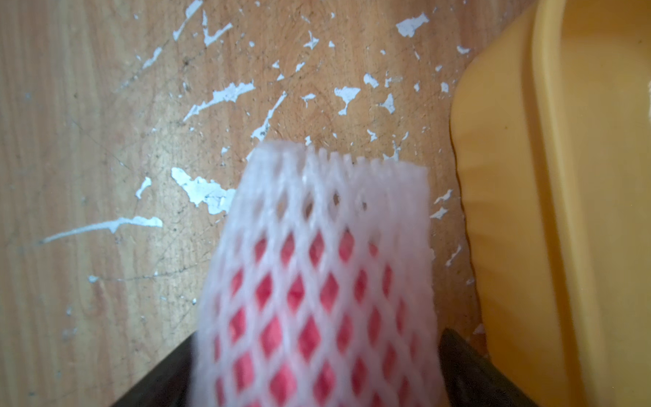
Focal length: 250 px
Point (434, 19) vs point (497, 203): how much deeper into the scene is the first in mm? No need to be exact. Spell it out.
thirty-four millimetres
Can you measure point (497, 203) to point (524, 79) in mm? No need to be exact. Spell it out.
forty-seven millimetres
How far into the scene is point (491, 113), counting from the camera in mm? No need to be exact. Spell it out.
one hundred millimetres
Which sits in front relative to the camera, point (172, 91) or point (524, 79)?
point (524, 79)
